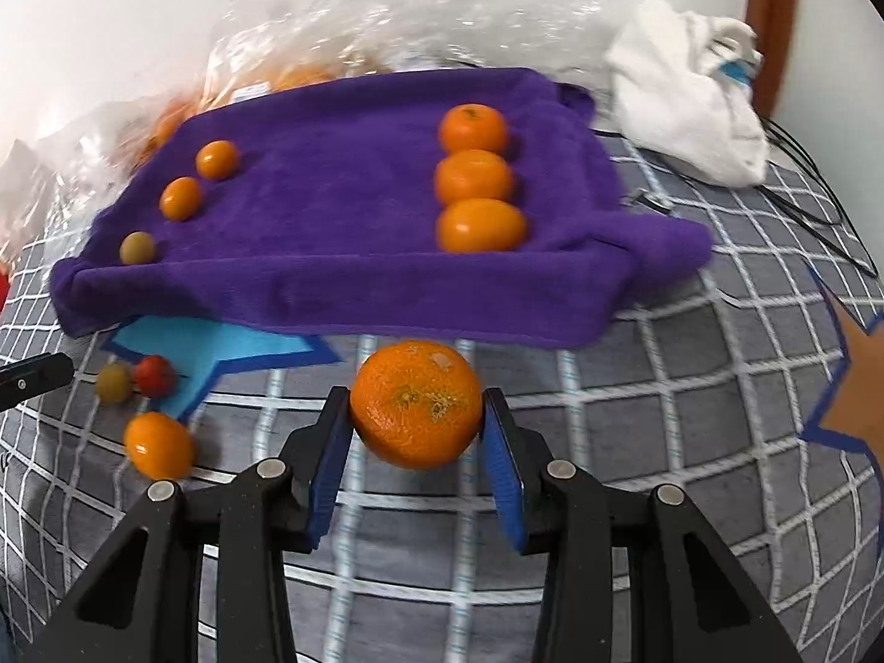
[request] To place the white cloth at (x=681, y=69) at the orange at (x=416, y=406), which direction across the image would it travel, left or right?
(1) left (2) right
[reply] (1)
[request] Please say whether the white cloth at (x=681, y=69) appears left or right of the purple cloth at (x=317, y=238) in the photo.
(1) right (2) left
[reply] (1)
[request] Is the gripper opening of 2 cm too narrow to fit around the orange at (x=416, y=406)?
(1) Yes (2) No
[reply] (1)
[request] quick depth q: does the purple cloth at (x=317, y=238) need to go farther from the cam or closer to the cam to get to the orange at (x=416, y=406)?
(1) farther (2) closer
[reply] (2)
[request] To head to the purple cloth at (x=317, y=238), should the orange at (x=416, y=406) move down or up in the image?
(1) up (2) down
[reply] (1)
[request] With respect to the camera, is the white cloth at (x=681, y=69) moved farther or closer when it's brought to the orange at (x=416, y=406)?
(1) closer (2) farther
[reply] (1)
[request] Considering only the image's vertical axis, to reach the white cloth at (x=681, y=69), which way does the purple cloth at (x=317, y=238) need to move?
(1) down (2) up
[reply] (2)
